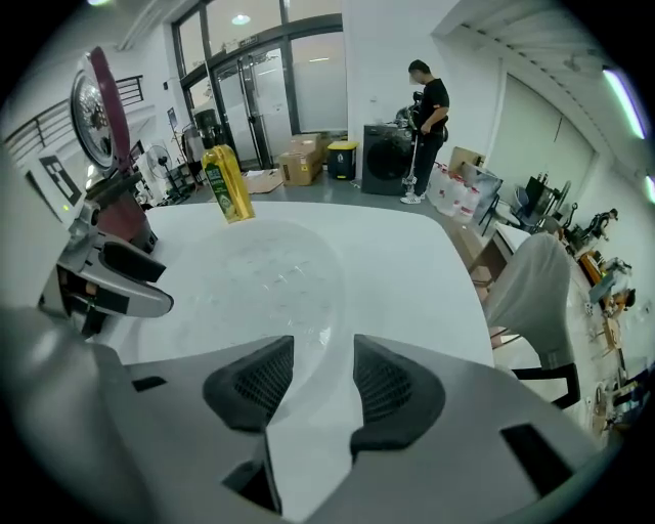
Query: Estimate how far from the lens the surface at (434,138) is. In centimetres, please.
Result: 111.8 centimetres.
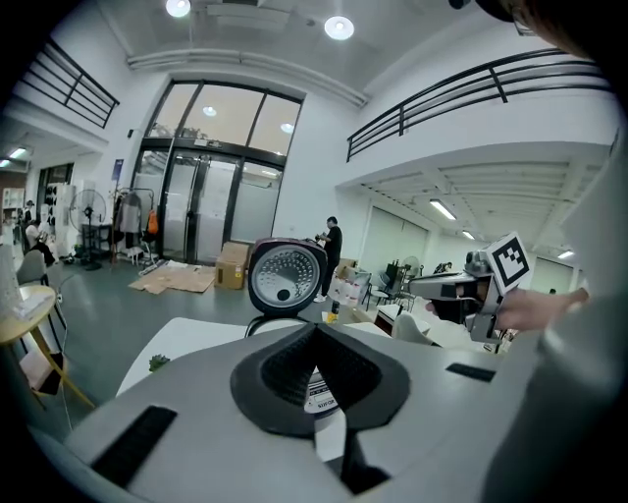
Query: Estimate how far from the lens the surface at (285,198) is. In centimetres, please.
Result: 294.4 centimetres.
